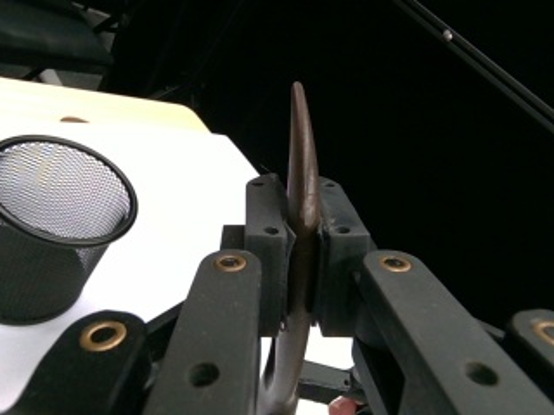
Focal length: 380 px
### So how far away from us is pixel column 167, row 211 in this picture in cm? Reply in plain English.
The camera's distance to pixel column 167, row 211 comes out to 41.7 centimetres.

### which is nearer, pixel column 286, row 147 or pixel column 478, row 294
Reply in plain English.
From the camera's viewpoint, the closer of pixel column 286, row 147 and pixel column 478, row 294 is pixel column 478, row 294.

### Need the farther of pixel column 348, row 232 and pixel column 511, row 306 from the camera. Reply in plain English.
Comparing how far pixel column 348, row 232 and pixel column 511, row 306 are from the camera, the farther is pixel column 511, row 306.

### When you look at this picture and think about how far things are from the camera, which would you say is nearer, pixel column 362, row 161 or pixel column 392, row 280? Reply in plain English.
In the comparison between pixel column 362, row 161 and pixel column 392, row 280, the closer to the camera is pixel column 392, row 280.

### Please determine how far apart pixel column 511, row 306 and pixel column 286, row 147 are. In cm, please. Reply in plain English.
The 3D distance between pixel column 511, row 306 and pixel column 286, row 147 comes to 82.9 centimetres.

